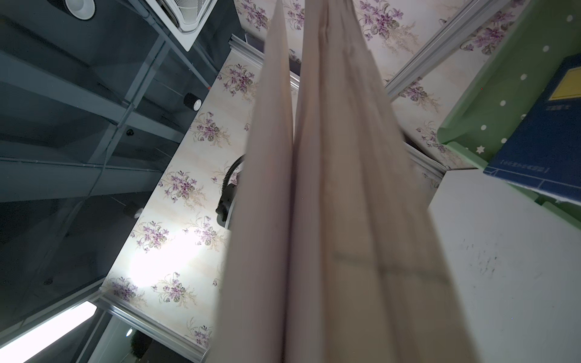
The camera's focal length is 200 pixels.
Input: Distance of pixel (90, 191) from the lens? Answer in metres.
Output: 2.248 metres
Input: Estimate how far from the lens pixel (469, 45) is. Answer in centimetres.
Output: 39.6 centimetres
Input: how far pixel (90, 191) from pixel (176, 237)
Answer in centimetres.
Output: 232.2 centimetres
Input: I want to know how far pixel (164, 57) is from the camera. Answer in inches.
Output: 92.7 inches
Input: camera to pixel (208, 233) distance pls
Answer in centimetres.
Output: 79.4 centimetres
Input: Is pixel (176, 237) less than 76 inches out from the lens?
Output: yep
